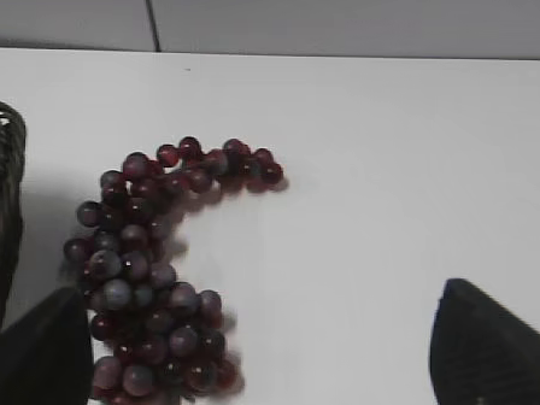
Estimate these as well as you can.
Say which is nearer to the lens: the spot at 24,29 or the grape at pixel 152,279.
The grape at pixel 152,279.
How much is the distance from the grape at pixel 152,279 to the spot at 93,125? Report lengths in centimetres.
18.2 centimetres.
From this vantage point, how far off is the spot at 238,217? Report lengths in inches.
17.2 inches.
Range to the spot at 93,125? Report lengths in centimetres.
48.6 centimetres.
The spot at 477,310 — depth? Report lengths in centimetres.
10.2 centimetres.
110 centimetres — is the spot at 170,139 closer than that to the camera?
Yes.
